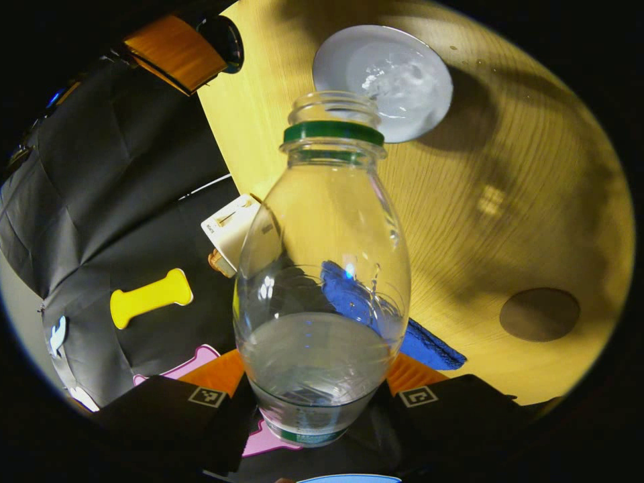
What's the as-the-crow-flies distance from the surface at (398,298) to the surface at (191,113), in mm? Roughly is fine. Write numbers in words.
Answer:
eight hundred thirty-three millimetres
What's the as-the-crow-flies distance from the surface at (367,390) to the surface at (148,280), in mm? Roughly is fine. Write numbers in words.
Answer:
six hundred twenty-one millimetres
What's the as-the-crow-flies distance from the surface at (194,376) to the surface at (365,367), in mm? Roughly is fine. Write numbers in words.
Answer:
seventy-nine millimetres
How far is the surface at (191,113) from me, looking through this camera, in mm? Roughly is fine. Write numbers in words.
Answer:
five hundred ten millimetres
which is deeper the surface at (398,298) or the surface at (148,280)
Answer:
the surface at (148,280)
How far from the camera would you say the surface at (365,367) is, in mm? Roughly is fine. Write numbers in words.
Answer:
sixty-nine millimetres
